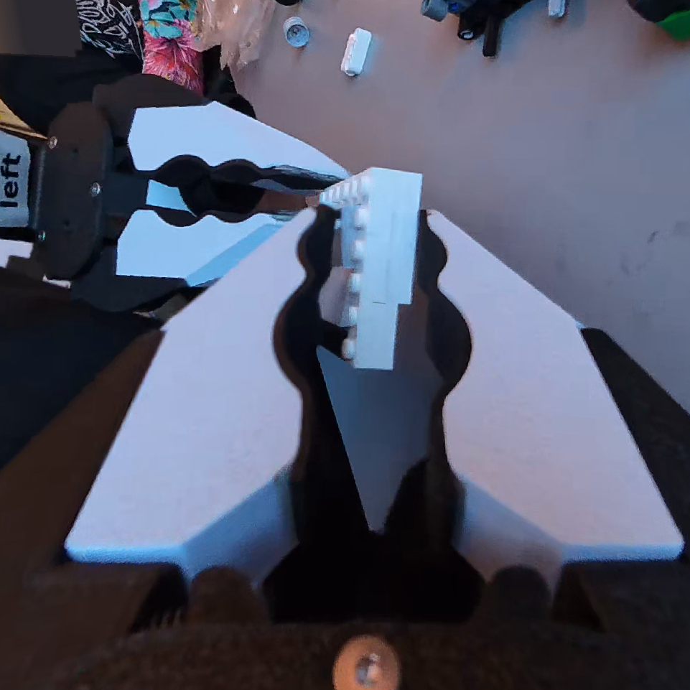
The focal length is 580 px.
what depth is point 394,99 at
Use a full sentence.
The camera sees point 394,99 at a depth of 265 millimeters.

Check whether the distance from the camera to point 82,368 is below 200 millimeters.
Nope

How distant is point 108,332 from point 82,368? Use a full sentence.
The 3D distance between point 82,368 and point 108,332 comes to 28 millimeters.

